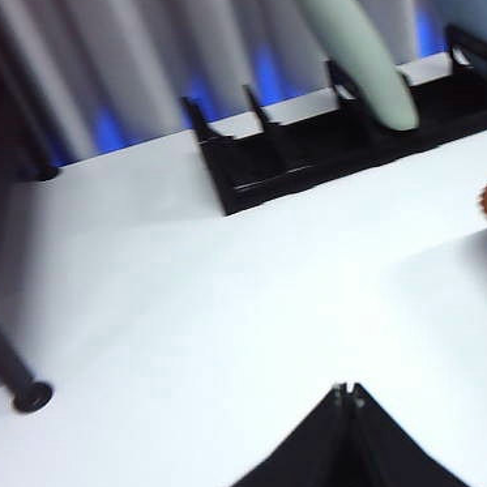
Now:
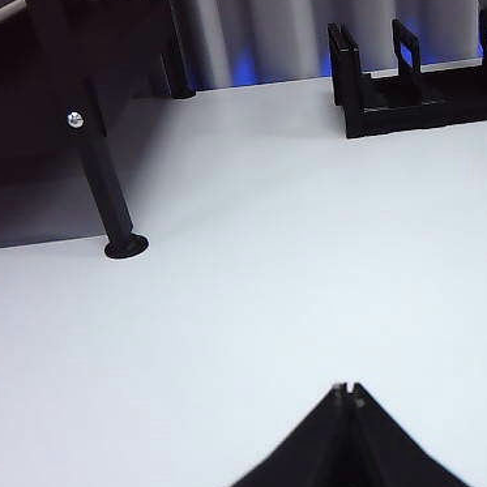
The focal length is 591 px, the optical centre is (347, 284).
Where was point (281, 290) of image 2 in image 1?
[190, 423]
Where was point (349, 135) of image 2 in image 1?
[226, 212]
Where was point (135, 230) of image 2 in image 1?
[37, 377]
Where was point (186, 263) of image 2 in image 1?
[95, 405]
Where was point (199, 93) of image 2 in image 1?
[64, 168]
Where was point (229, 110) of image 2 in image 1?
[100, 187]
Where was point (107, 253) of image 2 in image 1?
[16, 408]
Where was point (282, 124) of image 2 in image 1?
[158, 202]
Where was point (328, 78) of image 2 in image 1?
[193, 135]
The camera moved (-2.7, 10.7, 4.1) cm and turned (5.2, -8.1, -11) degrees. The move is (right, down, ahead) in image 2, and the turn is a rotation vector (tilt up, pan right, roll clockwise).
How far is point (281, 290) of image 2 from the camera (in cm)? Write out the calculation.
Same point in image 1: (190, 423)
Lens distortion: small
Without the rotation = (190, 423) rotated by (-5.2, 8.1, 11) degrees = (245, 451)
Disparity in y = 451 - 290 = 161 px
Pixels from centre = 451 - 284 = 167 px
Depth = (focal length * move down - pixels from centre * move ahead) / disparity = (591 * 10.7 - 167 * 4.1) / 161 = (6323.7 - 684.7) / 161 = 5639 / 161 = 35.0 cm
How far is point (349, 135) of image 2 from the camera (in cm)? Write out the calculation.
Same point in image 1: (226, 212)
Lens distortion: small
Without the rotation = (226, 212) rotated by (-5.2, 8.1, 11) degrees = (322, 253)
Disparity in y = 253 - 135 = 118 px
Pixels from centre = 253 - 284 = -31 px
Depth = (focal length * move down - pixels from centre * move ahead) / disparity = (591 * 10.7 - (-31) * 4.1) / 118 = (6323.7 - (-127.1)) / 118 = 6450.8 / 118 = 54.7 cm
